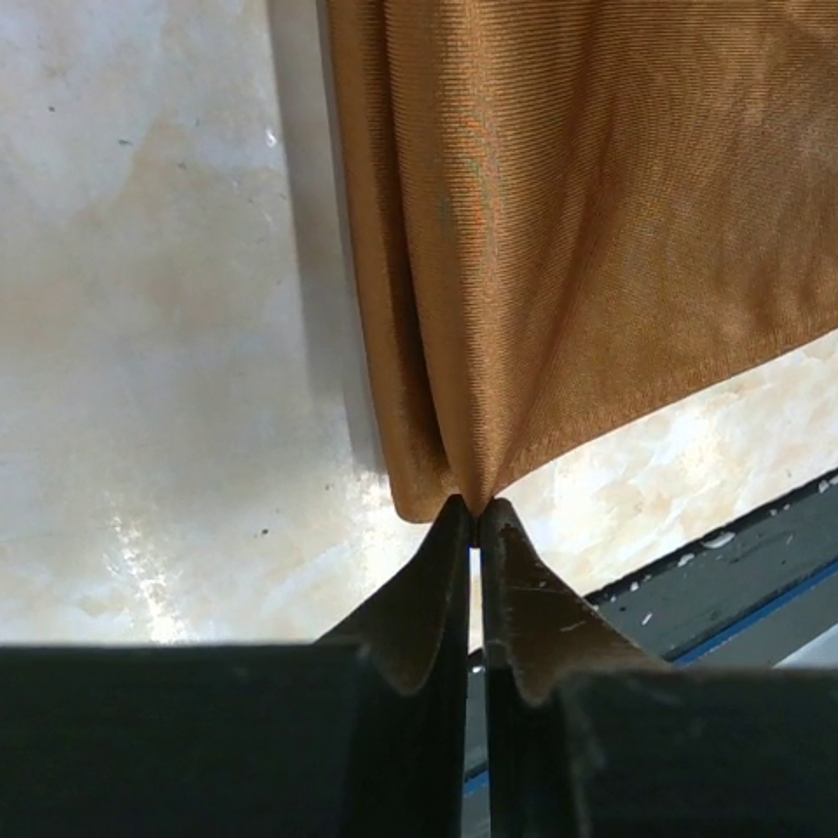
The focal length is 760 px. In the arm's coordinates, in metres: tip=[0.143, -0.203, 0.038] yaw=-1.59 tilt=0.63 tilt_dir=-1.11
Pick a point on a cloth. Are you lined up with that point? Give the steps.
Cloth: pixel (669, 182)
Going straight down, the gripper lands at: (437, 474)
Error right in the image ≈ 0.065 m
Error up in the image ≈ 0.049 m
Image right, in the arm's axes = (cos(yaw), sin(yaw)) = (cos(-1.59), sin(-1.59)) = (-0.019, -1.000)
Image up, in the arm's axes = (-sin(yaw), cos(yaw)) = (1.000, -0.019)
Move = error right × image right + error up × image up = 0.065 × (-0.019, -1.000) + 0.049 × (1.000, -0.019) = (0.048, -0.066) m
Target = tip + move = (0.143, -0.203) + (0.048, -0.066) = (0.191, -0.269) m
Length of the move = √(0.048² + (-0.066)²) = 0.082 m
Lined up (within 0.02 m)? 0.082 ≥ 0.02, so no
